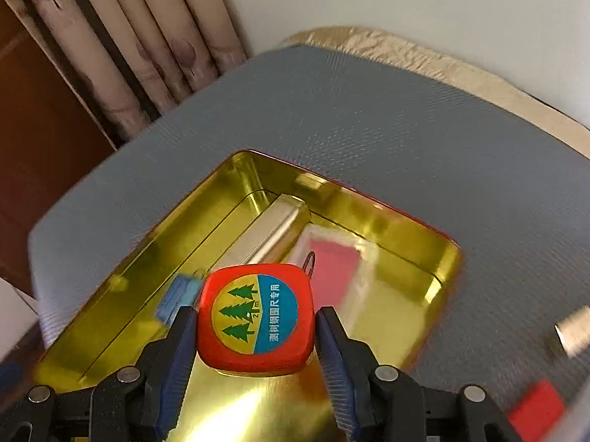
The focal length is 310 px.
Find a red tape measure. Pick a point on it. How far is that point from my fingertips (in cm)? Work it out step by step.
Where the fingertips would meet: pixel (258, 322), depth: about 12.9 cm
Red tape measure: pixel (255, 319), depth: about 11.1 cm
Ahead = object depth - fingertip depth = 11.1 - 12.9 = -1.8 cm
Right of the fingertips: about -0.1 cm
Down from the fingertips: about -0.6 cm
Distance = sqrt(ahead^2 + right^2 + down^2) = sqrt((-1.8)^2 + (-0.1)^2 + (-0.6)^2) = 1.9 cm
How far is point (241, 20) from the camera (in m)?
0.60
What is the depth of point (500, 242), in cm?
16.5
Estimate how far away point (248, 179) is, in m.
0.23
